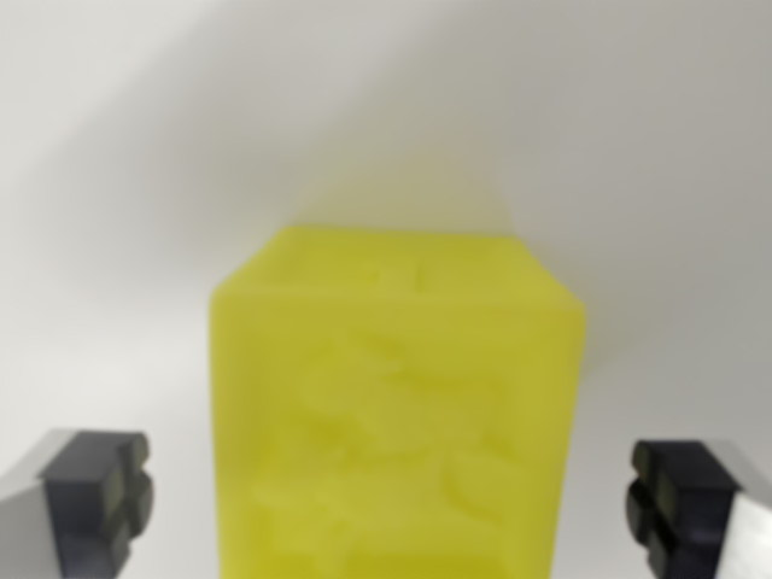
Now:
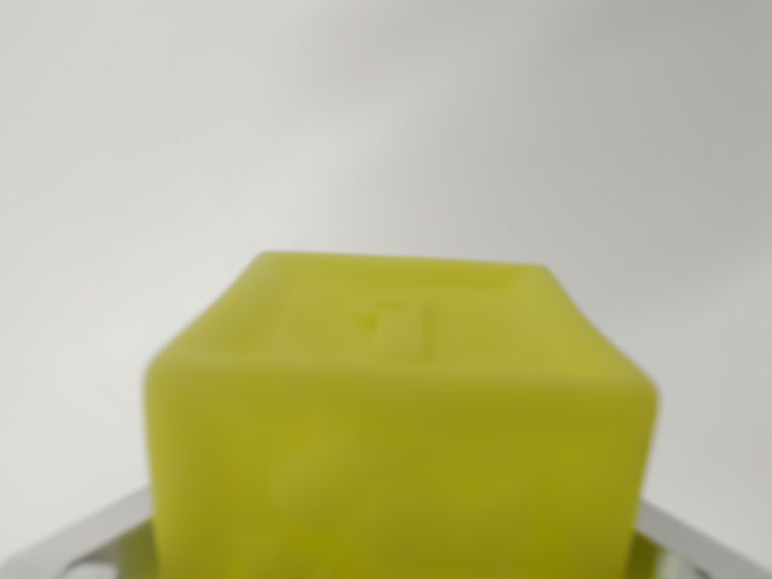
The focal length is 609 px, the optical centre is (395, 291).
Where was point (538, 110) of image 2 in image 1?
[745, 116]
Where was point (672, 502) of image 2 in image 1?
out of view
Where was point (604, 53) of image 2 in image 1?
out of view
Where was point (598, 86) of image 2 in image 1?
out of view
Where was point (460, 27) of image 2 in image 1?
out of view
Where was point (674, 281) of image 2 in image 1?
out of view
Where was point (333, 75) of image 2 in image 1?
[219, 23]
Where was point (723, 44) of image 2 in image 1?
out of view
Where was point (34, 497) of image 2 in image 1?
out of view
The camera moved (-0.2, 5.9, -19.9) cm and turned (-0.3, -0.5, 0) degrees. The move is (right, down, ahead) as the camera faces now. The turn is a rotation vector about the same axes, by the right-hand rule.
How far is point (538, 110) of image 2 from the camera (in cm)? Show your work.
Match in image 1: (745, 116)
Lens distortion: small
Without the rotation = (745, 116) rotated by (0.3, 0.5, 0) degrees = (753, 112)
Disparity in x = 753 − 538 = 215 px
Pixels from centre = 753 − 395 = 358 px
Depth = (focal length × move right − pixels from centre × move ahead) / disparity = (609 × (-0.2) − 358 × (-19.9)) / 215 = (-121.8 − (-7124.2)) / 215 = 7002.4 / 215 = 32.6 cm
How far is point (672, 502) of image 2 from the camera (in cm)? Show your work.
Match in image 1: out of view, so can't triangulate
Depth by eye ≈ 40.2 cm
